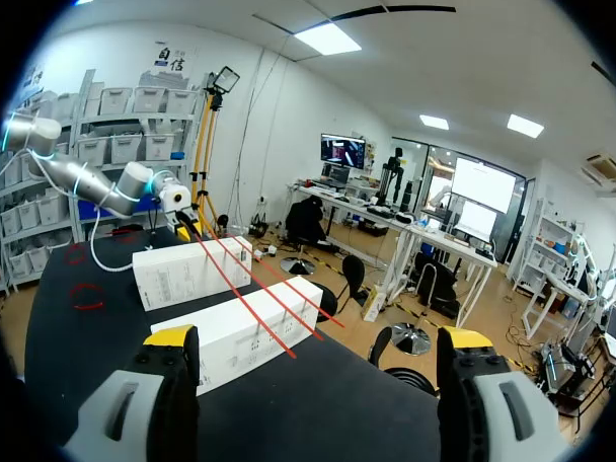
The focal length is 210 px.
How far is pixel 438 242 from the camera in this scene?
1454mm

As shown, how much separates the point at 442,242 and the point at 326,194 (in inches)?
50.70

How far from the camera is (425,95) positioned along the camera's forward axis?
257.4cm

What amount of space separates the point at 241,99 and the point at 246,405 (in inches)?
113.16

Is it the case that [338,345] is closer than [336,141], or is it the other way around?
[338,345]

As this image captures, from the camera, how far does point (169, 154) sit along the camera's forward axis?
148.1 centimetres

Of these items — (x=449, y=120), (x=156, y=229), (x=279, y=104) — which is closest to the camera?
(x=156, y=229)

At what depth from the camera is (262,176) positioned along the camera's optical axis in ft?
9.696

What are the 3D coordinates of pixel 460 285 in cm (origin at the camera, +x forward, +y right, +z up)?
(245.9, 221.3, -77.8)

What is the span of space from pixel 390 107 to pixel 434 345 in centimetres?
441.1

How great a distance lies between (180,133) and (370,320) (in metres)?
2.583

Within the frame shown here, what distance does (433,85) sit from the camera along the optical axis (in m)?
2.118

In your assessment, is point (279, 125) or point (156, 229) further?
point (279, 125)

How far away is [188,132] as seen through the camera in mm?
1798

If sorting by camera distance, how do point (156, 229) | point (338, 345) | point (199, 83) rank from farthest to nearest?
point (199, 83) → point (156, 229) → point (338, 345)

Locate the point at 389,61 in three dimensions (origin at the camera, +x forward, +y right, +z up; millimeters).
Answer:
(1923, 993, 2173)

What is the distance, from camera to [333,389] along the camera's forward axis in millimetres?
273

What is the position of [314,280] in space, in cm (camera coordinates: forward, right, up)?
(206.2, 6.3, -48.2)

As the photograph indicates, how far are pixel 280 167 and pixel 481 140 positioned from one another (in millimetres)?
4313

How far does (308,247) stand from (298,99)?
2.266m

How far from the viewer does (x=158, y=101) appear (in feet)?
4.236

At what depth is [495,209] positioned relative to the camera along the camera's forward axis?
133.3 cm

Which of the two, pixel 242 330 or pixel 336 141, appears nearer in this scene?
pixel 242 330
